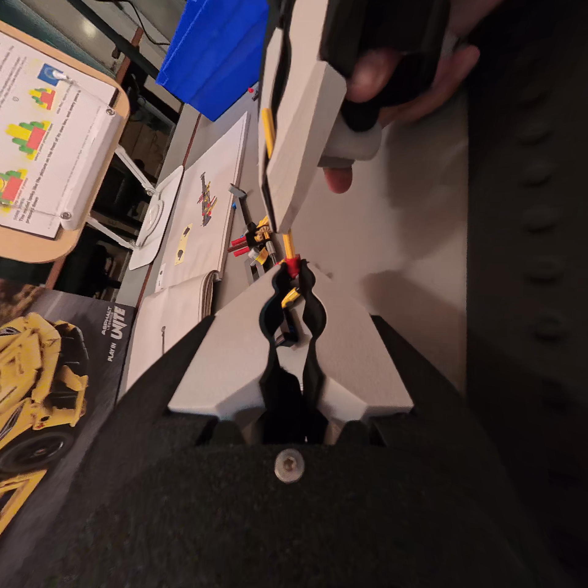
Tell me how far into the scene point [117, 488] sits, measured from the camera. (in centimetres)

around 4.9 centimetres

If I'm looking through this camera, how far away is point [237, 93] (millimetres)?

around 413 millimetres

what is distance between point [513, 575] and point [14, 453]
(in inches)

around 18.7 inches

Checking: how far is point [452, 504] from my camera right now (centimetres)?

around 4.5 centimetres

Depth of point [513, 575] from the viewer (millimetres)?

around 38 millimetres

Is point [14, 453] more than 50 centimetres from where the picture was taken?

no

